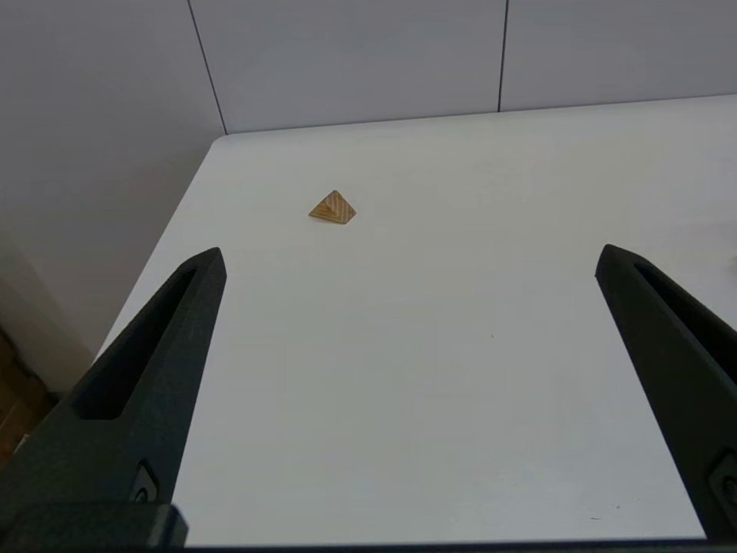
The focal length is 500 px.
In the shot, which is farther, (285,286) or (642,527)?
(285,286)

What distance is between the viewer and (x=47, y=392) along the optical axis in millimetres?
1250

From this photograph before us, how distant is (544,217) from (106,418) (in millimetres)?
486

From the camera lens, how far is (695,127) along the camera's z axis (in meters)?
0.63

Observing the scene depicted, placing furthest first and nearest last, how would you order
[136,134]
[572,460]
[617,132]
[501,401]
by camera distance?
[136,134] > [617,132] > [501,401] > [572,460]

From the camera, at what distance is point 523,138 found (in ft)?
2.11

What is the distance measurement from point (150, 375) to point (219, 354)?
331 mm

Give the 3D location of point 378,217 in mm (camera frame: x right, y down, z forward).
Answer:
(11, -62, 530)

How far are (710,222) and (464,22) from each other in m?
0.39

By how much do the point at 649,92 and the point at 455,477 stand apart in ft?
2.16

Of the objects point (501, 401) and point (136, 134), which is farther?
point (136, 134)

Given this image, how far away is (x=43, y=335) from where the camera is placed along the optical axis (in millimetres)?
1115

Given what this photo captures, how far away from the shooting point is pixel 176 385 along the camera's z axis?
8.9 cm

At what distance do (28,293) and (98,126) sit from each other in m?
0.49

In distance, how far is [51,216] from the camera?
0.84 metres

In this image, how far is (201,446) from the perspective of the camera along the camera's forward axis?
335mm

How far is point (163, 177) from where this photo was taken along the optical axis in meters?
0.79

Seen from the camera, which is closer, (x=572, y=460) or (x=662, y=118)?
(x=572, y=460)

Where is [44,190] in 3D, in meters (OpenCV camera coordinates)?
(-0.520, -0.139, 0.806)

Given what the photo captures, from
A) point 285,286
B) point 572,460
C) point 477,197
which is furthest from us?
point 477,197

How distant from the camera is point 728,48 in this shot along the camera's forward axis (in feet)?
2.17

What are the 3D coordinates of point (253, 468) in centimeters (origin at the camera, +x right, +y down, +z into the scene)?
(-7.4, 12.4, 32.0)

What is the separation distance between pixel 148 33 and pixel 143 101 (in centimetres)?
9.6
